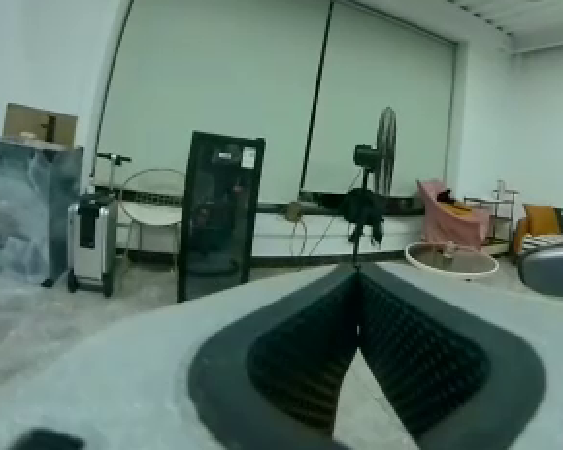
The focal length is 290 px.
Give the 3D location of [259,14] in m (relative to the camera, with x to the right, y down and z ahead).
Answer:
(-0.291, -1.831, 2.186)

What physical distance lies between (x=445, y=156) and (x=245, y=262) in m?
2.708

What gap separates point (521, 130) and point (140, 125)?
4283 mm

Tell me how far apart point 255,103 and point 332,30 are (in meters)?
1.077

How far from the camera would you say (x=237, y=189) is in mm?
1618

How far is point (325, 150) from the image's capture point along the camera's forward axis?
8.954ft

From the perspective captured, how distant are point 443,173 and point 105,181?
3.472 metres

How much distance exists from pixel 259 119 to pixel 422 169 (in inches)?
76.17

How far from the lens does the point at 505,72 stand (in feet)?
8.906

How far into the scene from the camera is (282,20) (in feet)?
7.342

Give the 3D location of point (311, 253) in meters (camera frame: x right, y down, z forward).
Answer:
(0.265, 0.258, 2.736)

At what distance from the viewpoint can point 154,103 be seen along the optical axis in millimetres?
2270

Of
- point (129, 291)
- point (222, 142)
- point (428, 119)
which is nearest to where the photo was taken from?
point (222, 142)

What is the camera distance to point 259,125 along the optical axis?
2524 mm

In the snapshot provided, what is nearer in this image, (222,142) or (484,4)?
(222,142)

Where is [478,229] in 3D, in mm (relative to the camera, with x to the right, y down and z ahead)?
(1738, 149, 2324)

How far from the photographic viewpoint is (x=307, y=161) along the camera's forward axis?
2734 mm

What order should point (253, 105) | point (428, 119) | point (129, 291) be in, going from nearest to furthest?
point (129, 291) < point (253, 105) < point (428, 119)

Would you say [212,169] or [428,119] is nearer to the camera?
[212,169]

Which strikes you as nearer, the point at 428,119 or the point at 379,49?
the point at 379,49

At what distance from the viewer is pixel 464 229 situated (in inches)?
93.22

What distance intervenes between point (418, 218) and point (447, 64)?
192.4 cm

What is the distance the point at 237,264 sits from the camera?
1.753 metres
